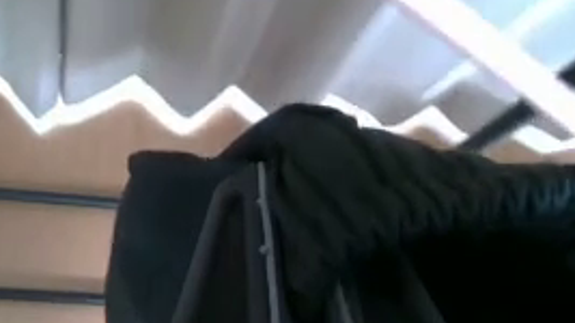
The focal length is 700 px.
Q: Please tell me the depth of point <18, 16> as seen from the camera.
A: Approx. 102 cm
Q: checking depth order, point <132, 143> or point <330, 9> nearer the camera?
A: Point <330, 9>
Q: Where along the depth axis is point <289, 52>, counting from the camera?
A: Approx. 119 cm
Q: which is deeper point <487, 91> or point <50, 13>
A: Point <487, 91>
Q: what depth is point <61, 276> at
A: Approx. 116 cm
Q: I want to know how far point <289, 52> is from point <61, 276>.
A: Approx. 54 cm
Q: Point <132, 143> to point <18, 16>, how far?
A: Approx. 35 cm
